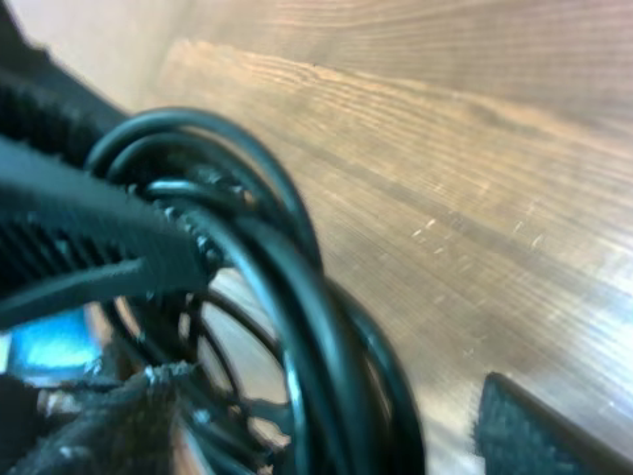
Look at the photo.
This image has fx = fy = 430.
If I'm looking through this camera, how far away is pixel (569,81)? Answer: Roughly 22.7 centimeters.
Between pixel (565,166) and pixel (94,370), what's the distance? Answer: Roughly 49.3 centimeters.
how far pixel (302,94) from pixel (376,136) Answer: Roughly 12.5 centimeters.
